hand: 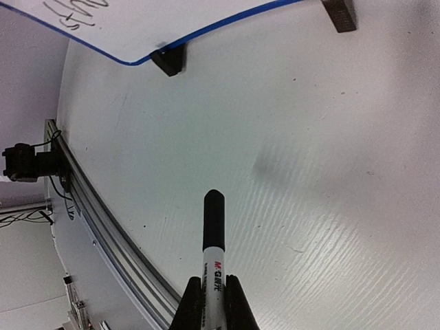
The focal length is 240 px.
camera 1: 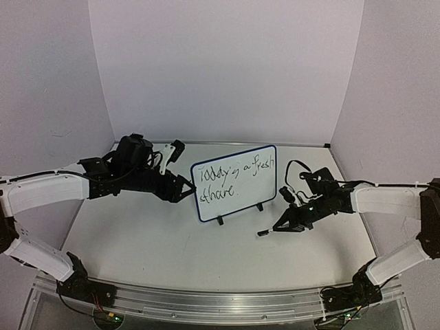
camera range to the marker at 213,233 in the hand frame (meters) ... 0.115
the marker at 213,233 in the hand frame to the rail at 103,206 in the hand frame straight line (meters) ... 0.324
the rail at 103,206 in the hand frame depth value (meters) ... 0.374
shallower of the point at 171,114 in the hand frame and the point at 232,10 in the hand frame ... point at 232,10 in the hand frame
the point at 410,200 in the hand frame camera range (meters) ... 0.105
